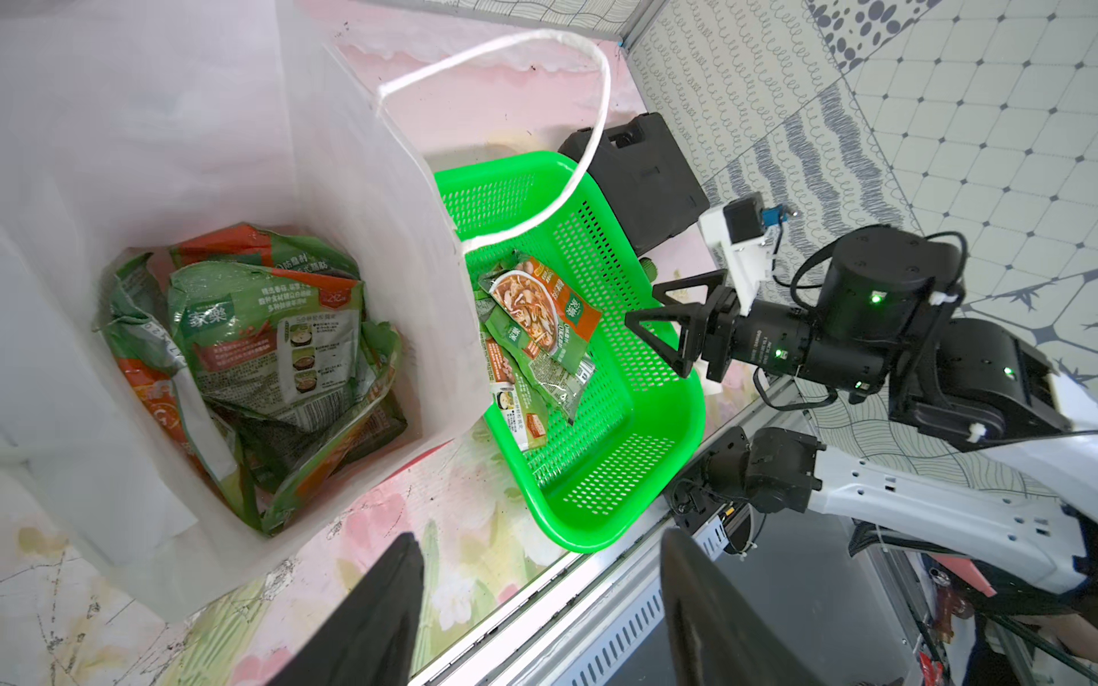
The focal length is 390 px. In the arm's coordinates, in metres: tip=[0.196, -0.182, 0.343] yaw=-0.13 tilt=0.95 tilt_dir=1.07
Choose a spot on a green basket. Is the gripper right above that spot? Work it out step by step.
Green basket: at (608, 463)
Going straight down, the gripper lands at: (385, 516)
Error right in the image ≈ 0.246 m
Error up in the image ≈ 0.053 m
Image right, in the arm's axes = (cos(yaw), sin(yaw)) = (cos(-0.13), sin(-0.13)) = (0.992, -0.130)
Image up, in the arm's axes = (-sin(yaw), cos(yaw)) = (0.130, 0.992)
Move = error right × image right + error up × image up = 0.246 × (0.992, -0.130) + 0.053 × (0.130, 0.992) = (0.251, 0.021) m
New position = tip + move = (0.196, -0.182) + (0.251, 0.021) = (0.447, -0.161) m
Length of the move = √(0.251² + 0.021²) = 0.252 m
Lined up (within 0.02 m)? 0.252 ≥ 0.02, so no
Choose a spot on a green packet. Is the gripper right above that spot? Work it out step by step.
Green packet: at (261, 324)
Going straight down, the gripper lands at: (385, 516)
Error right in the image ≈ -0.111 m
Error up in the image ≈ 0.118 m
Image right, in the arm's axes = (cos(yaw), sin(yaw)) = (cos(-0.13), sin(-0.13)) = (0.992, -0.130)
Image up, in the arm's axes = (-sin(yaw), cos(yaw)) = (0.130, 0.992)
Move = error right × image right + error up × image up = -0.111 × (0.992, -0.130) + 0.118 × (0.130, 0.992) = (-0.095, 0.131) m
New position = tip + move = (0.196, -0.182) + (-0.095, 0.131) = (0.101, -0.051) m
Length of the move = √((-0.095)² + 0.131²) = 0.162 m
Lined up (within 0.02 m)? 0.162 ≥ 0.02, so no
